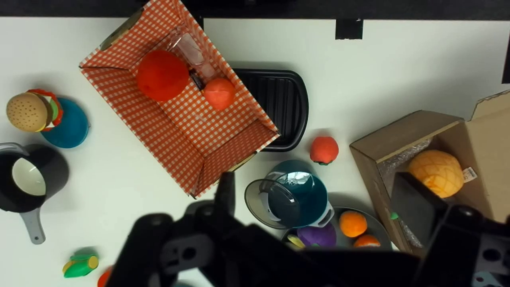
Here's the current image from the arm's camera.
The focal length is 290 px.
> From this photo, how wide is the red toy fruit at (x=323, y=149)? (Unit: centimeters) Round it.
5 centimeters
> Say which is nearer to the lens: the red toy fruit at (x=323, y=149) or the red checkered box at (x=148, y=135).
The red checkered box
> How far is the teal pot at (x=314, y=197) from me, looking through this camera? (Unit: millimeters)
578 millimeters
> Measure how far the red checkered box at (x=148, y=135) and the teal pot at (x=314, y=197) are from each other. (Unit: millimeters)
330 millimeters
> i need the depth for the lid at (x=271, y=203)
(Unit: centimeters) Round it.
54 centimeters
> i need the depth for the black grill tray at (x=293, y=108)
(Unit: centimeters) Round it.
56 centimeters
